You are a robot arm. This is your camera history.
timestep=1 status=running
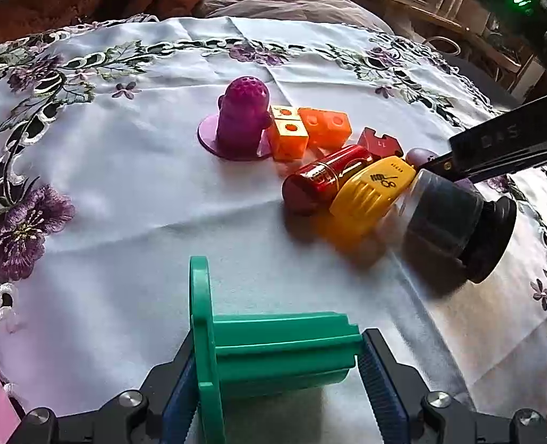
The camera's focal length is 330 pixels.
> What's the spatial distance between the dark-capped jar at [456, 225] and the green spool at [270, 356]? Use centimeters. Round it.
13 centimeters
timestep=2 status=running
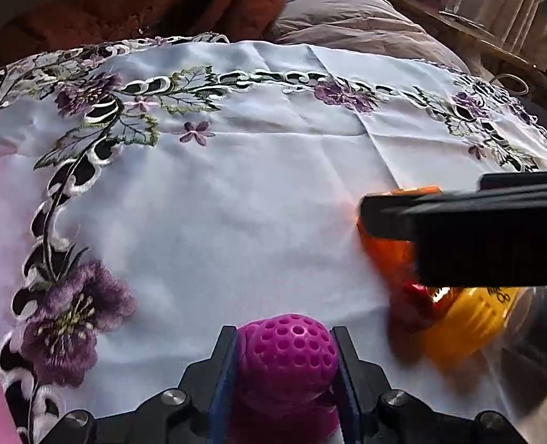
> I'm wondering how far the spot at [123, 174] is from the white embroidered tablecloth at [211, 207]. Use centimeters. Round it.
About 6 centimeters, straight-line.
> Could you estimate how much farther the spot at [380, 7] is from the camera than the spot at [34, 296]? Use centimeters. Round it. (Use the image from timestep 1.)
I'd say 64 centimeters.
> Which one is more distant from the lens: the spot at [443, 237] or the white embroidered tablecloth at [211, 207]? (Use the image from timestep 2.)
The white embroidered tablecloth at [211, 207] is more distant.
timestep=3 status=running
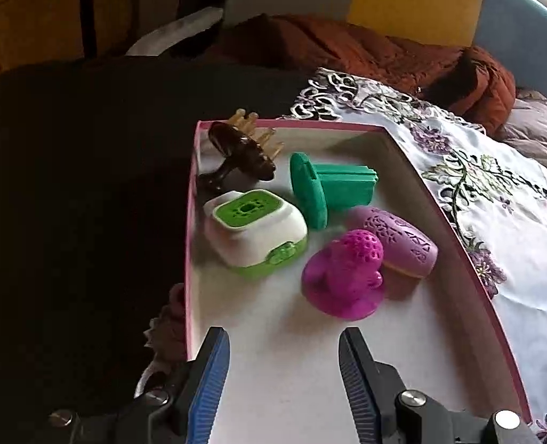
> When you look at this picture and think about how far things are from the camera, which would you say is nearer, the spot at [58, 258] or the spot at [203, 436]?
The spot at [203, 436].
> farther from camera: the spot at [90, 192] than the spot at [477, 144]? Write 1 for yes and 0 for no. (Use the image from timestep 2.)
0
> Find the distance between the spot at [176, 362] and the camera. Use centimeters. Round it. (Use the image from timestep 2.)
It's roughly 11 centimeters from the lens.
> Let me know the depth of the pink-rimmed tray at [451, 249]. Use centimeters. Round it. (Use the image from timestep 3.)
Close to 21 centimeters.
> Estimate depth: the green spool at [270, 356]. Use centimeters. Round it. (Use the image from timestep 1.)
Approximately 10 centimeters.
